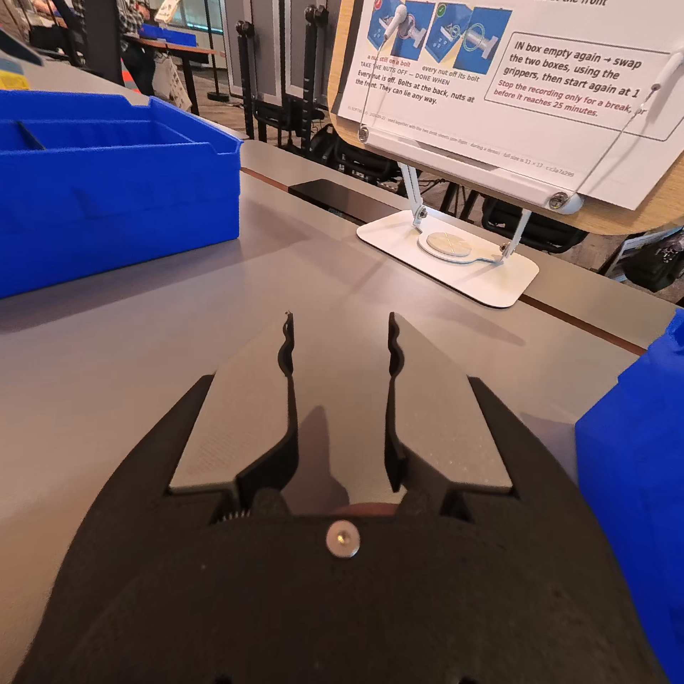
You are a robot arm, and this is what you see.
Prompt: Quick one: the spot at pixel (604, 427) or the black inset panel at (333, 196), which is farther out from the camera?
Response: the black inset panel at (333, 196)

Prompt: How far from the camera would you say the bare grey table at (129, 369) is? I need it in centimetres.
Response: about 20.4 cm

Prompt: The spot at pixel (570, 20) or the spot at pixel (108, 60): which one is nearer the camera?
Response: the spot at pixel (570, 20)

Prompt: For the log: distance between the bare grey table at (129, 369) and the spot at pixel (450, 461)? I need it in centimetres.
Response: about 22.3 cm

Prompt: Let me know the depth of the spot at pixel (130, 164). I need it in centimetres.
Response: about 23.0 cm

